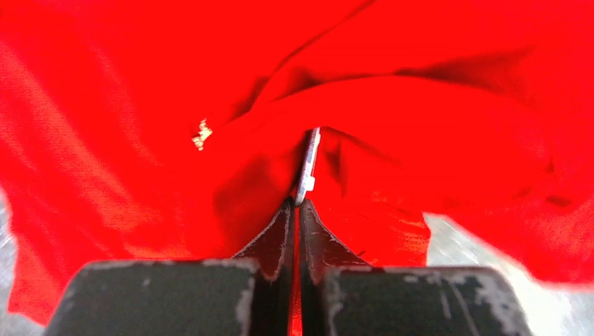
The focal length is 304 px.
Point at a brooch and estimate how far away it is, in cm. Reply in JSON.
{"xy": [202, 134], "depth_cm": 15.6}
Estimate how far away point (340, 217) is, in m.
0.163
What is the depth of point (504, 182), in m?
0.141
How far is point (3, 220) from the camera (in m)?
0.213
